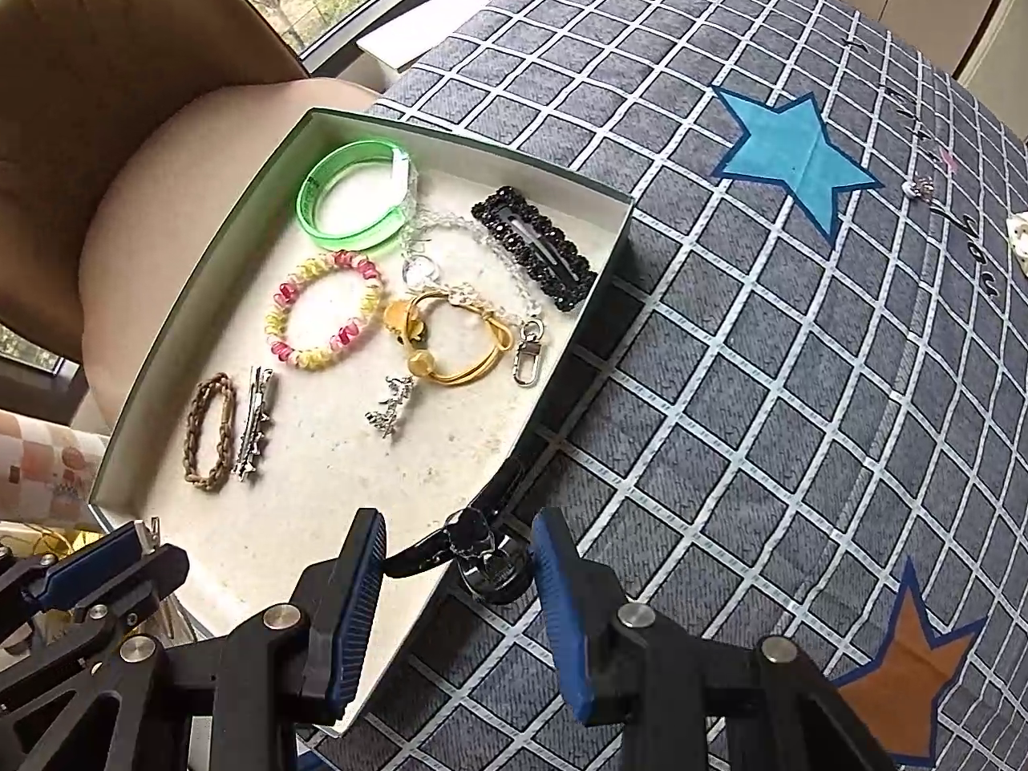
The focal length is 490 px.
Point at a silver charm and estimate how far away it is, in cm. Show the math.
Pixel: (382, 419)
Opposite edges: (377, 429), (400, 376)
Apparent span = √((400 - 377)² + (429 - 376)²) = 58 px
Real span ≈ 2.9 cm
Depth = focal length × real span / apparent span = 490 × 2.9 / 58 = 24.5 cm
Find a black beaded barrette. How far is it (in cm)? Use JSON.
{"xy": [538, 245], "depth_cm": 24.3}
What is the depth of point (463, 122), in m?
0.283
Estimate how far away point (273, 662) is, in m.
0.067
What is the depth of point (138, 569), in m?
0.146
